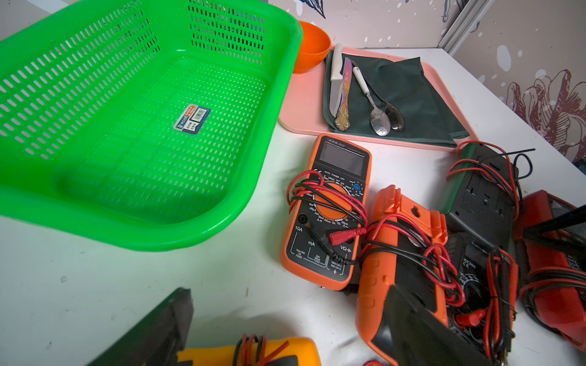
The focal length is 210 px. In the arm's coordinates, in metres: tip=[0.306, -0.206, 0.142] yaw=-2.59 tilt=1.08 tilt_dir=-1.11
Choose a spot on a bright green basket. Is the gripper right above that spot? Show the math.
Bright green basket: pixel (158, 240)
Where the gripper would land: (266, 312)
Offset right in the image ≈ -0.078 m
Offset up in the image ≈ 0.032 m
Image right, in the arm's axes = (cos(yaw), sin(yaw)) = (cos(-2.59), sin(-2.59)) = (-0.852, -0.524)
Image up, in the arm's axes = (-sin(yaw), cos(yaw)) = (0.524, -0.852)
Move = offset right · image right + offset up · image up = -0.078 · (-0.852, -0.524) + 0.032 · (0.524, -0.852) = (0.083, 0.014) m
Goal = tip + move = (0.306, -0.206) + (0.083, 0.014) = (0.389, -0.192) m
Distance to move = √(0.083² + 0.014²) = 0.084 m
Lined up (within 0.02 m)? 0.084 ≥ 0.02, so no
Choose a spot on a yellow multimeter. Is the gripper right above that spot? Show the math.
Yellow multimeter: pixel (278, 350)
Where the gripper would land: (266, 312)
Offset right in the image ≈ 0.007 m
Offset up in the image ≈ -0.024 m
Image right, in the arm's axes = (cos(yaw), sin(yaw)) = (cos(-2.59), sin(-2.59)) = (-0.852, -0.524)
Image up, in the arm's axes = (-sin(yaw), cos(yaw)) = (0.524, -0.852)
Move = offset right · image right + offset up · image up = 0.007 · (-0.852, -0.524) + (-0.024) · (0.524, -0.852) = (-0.019, 0.017) m
Goal = tip + move = (0.306, -0.206) + (-0.019, 0.017) = (0.287, -0.189) m
Distance to move = √((-0.019)² + 0.017²) = 0.025 m
Lined up (within 0.02 m)? 0.025 ≥ 0.02, so no
